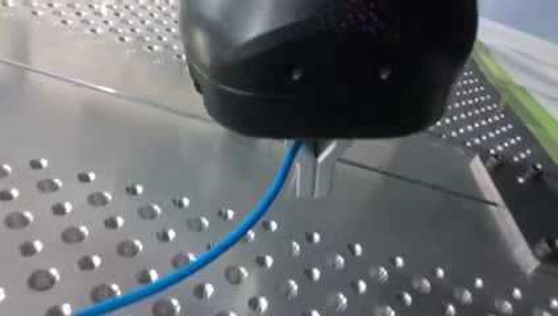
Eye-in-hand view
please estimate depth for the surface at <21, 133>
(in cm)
around 17.7 centimetres

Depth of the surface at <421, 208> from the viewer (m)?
around 0.221 metres

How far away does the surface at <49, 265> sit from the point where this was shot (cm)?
around 13.3 centimetres

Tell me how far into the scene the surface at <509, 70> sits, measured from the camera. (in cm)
around 52.2 centimetres

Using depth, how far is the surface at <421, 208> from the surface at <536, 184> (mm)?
around 109 millimetres

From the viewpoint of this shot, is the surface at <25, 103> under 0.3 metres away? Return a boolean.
true

